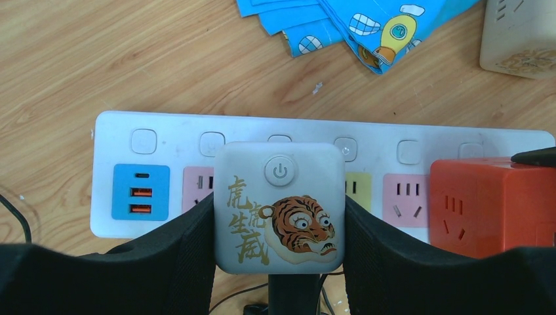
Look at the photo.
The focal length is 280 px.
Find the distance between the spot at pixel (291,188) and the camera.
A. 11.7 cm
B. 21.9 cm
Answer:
A
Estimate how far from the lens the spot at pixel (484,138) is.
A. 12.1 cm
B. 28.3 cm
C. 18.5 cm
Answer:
C
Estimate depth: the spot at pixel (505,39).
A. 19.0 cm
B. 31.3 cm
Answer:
A
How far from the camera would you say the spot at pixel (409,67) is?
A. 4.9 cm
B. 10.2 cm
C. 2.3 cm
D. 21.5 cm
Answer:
D
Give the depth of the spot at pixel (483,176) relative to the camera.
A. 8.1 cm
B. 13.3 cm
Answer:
B
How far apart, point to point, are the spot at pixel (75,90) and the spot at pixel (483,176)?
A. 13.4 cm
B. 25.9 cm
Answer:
B
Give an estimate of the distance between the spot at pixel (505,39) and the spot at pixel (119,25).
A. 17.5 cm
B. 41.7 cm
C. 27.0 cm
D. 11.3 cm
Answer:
C
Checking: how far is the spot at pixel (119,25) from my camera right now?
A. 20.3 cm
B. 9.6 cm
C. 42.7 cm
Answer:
A
